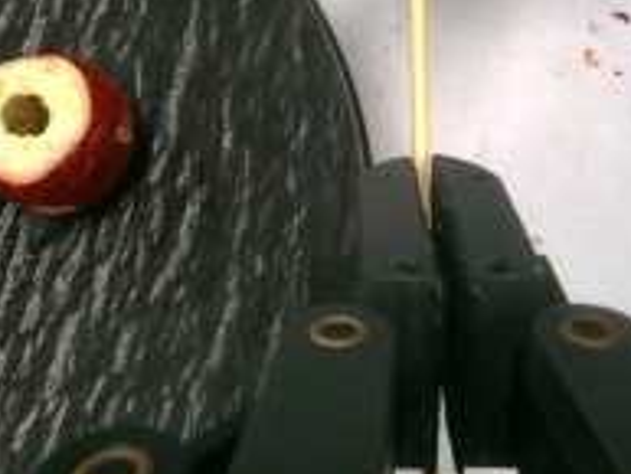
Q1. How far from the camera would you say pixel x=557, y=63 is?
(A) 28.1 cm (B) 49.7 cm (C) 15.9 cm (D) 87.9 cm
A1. C

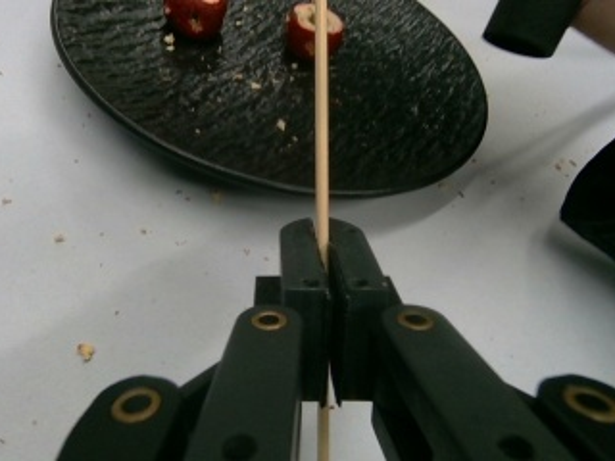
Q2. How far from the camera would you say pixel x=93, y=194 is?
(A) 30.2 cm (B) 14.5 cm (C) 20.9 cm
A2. B

